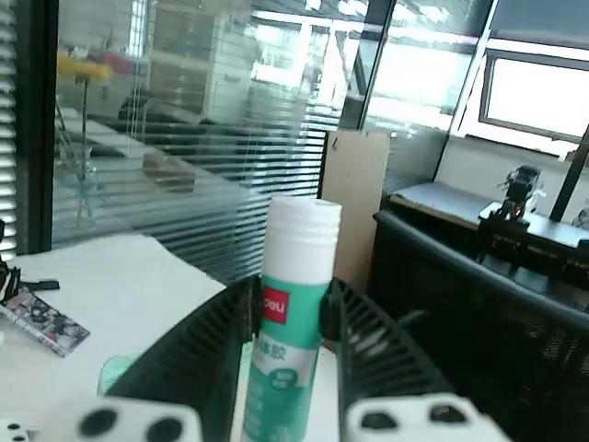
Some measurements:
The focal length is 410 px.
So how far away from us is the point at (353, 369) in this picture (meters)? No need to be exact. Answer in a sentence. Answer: The point at (353, 369) sits 0.09 m from the camera.
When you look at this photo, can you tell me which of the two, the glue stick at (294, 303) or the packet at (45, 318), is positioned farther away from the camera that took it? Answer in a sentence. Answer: Between the glue stick at (294, 303) and the packet at (45, 318), the more distant from the lens is the packet.
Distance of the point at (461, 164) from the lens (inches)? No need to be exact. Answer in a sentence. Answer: The point at (461, 164) lies at roughly 72 in from the camera.
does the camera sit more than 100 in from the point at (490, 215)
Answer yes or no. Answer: No
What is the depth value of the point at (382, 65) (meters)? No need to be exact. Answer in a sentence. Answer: Along the camera's viewing axis, the point at (382, 65) is 1.25 m out.
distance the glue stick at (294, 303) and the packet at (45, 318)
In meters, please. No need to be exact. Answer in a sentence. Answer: Measured in 3D, the distance from the glue stick at (294, 303) to the packet at (45, 318) is 0.49 m.
